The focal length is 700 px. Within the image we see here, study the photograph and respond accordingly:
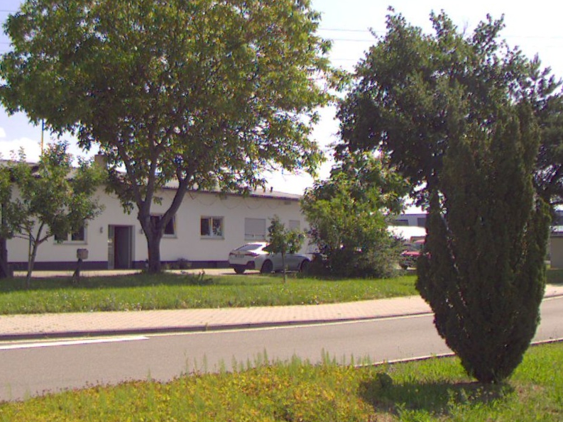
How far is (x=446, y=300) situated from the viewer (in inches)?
307

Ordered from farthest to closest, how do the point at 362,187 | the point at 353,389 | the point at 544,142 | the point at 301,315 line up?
the point at 544,142 → the point at 362,187 → the point at 301,315 → the point at 353,389

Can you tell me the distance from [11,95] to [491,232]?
1812cm

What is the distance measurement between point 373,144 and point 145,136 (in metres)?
17.4

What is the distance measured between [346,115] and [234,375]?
106 feet

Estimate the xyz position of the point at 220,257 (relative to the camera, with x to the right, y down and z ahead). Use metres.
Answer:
(-3.57, 2.55, 40.41)

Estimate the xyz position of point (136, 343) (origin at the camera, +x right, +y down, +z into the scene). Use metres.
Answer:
(-2.15, 1.89, 10.13)

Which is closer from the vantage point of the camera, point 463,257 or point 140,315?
point 463,257

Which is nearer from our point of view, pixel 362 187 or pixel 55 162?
pixel 55 162

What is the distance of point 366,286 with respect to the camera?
2002cm

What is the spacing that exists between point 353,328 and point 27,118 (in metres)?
17.4

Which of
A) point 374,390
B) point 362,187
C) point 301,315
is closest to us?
point 374,390

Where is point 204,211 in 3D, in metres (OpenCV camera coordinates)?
(-4.42, 0.02, 39.53)

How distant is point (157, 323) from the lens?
11852 millimetres

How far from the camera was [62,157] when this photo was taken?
1467 cm

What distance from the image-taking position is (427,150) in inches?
1399

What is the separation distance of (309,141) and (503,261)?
15.9m

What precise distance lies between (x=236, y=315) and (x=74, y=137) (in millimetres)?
12164

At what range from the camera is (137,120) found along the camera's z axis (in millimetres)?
25088

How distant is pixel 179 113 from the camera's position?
20.9 m

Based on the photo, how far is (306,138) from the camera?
73.1 ft

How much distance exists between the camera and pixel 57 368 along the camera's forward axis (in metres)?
7.86

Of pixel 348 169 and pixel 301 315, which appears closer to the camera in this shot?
pixel 301 315
